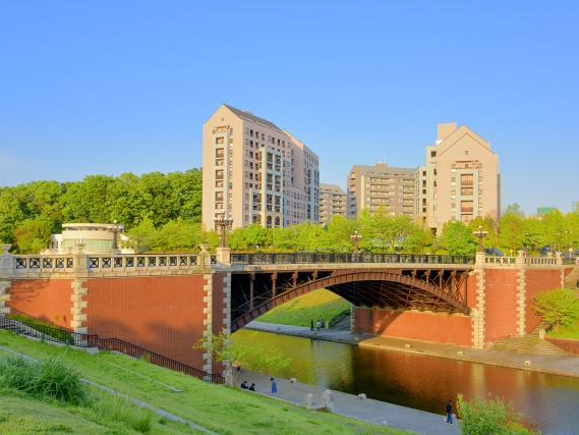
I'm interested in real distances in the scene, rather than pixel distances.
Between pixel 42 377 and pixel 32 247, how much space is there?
69.2 m

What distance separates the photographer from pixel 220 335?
29245 mm

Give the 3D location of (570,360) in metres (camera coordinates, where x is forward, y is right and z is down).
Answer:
(43.97, 22.10, 11.22)

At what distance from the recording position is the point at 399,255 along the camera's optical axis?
4537 cm

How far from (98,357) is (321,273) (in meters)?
21.5

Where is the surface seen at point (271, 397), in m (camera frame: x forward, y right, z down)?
(28.44, -0.94, 9.22)

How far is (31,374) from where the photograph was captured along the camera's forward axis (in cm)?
1104

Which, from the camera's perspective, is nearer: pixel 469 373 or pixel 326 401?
pixel 326 401

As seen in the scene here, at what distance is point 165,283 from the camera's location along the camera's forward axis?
2763 centimetres

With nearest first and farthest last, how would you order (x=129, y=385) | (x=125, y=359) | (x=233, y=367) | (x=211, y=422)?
(x=211, y=422) → (x=129, y=385) → (x=125, y=359) → (x=233, y=367)

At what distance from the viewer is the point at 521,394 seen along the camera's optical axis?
116 feet

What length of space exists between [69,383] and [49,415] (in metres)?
1.69

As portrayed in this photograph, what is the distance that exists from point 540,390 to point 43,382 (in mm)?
34059

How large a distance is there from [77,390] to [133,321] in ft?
50.6

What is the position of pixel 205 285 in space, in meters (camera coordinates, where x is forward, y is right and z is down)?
(29.28, -4.46, 3.60)

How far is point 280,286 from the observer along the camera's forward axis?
119ft

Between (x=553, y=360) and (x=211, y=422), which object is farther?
(x=553, y=360)

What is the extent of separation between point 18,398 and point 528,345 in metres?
46.8

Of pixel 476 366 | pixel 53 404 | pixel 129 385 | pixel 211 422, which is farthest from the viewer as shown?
pixel 476 366

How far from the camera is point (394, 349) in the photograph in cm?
4988

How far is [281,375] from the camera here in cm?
4018

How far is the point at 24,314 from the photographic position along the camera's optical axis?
79.0ft

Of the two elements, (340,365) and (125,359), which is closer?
(125,359)
